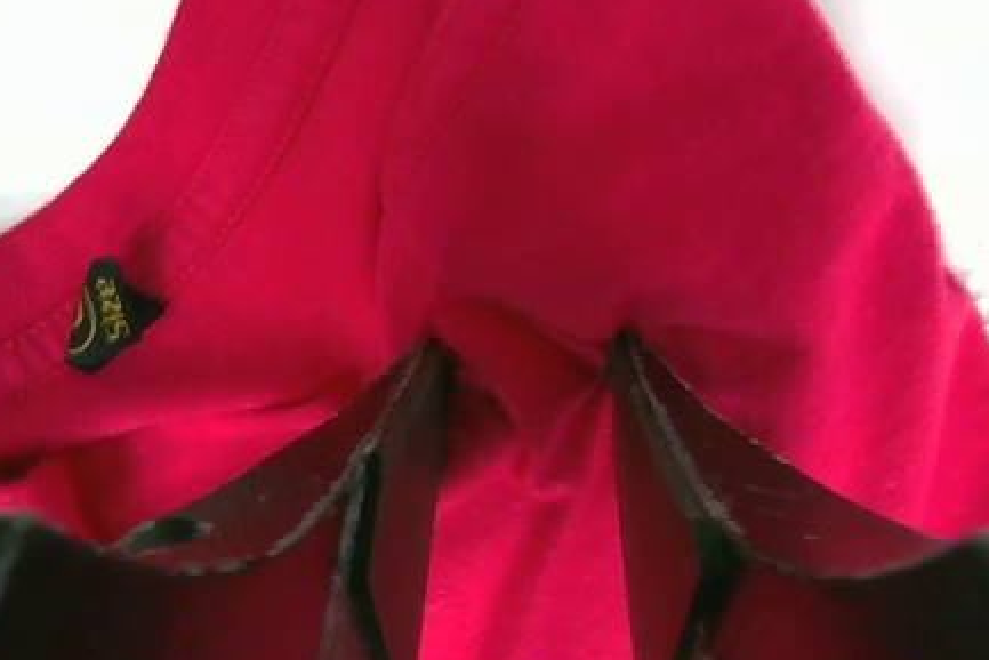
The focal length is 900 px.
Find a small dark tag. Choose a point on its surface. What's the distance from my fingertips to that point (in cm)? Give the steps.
Where the fingertips would meet: at (523, 362), depth ≈ 14.9 cm
Small dark tag: at (117, 314), depth ≈ 14.5 cm
Ahead = object depth − fingertip depth = 14.5 − 14.9 = -0.4 cm
Right of the fingertips ≈ -6.6 cm
Down from the fingertips ≈ -0.8 cm
Straight-line distance = √(ahead² + right² + down²) = √((-0.4)² + (-6.6)² + (-0.8)²) = 6.7 cm
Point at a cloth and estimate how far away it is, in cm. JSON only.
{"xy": [503, 87], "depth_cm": 13.7}
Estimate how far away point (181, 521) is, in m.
0.077
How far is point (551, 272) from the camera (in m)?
0.147
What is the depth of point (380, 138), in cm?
14.1
